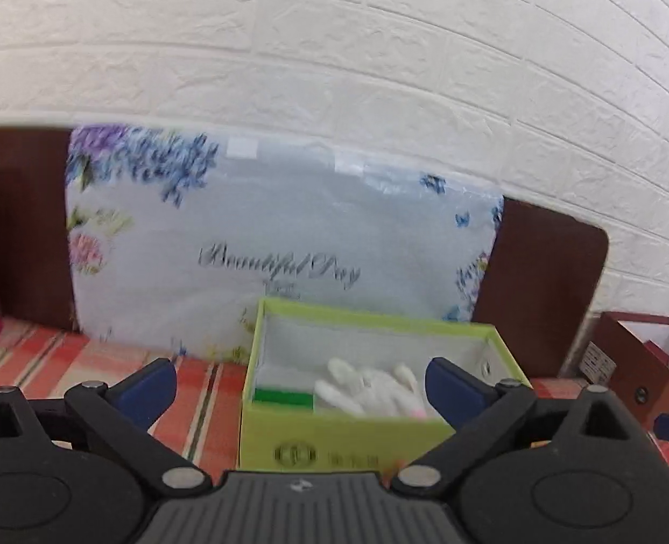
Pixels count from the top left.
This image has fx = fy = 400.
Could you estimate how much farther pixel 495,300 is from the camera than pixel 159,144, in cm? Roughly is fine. 12 centimeters
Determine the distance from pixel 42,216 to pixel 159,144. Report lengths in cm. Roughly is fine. 17 centimeters
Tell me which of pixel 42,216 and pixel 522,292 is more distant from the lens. Pixel 522,292
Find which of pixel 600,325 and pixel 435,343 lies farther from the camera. Pixel 600,325
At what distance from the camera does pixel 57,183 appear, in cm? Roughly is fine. 35 centimeters
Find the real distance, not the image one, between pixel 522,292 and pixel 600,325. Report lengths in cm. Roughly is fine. 20 centimeters
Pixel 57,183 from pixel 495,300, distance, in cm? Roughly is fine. 54 centimeters
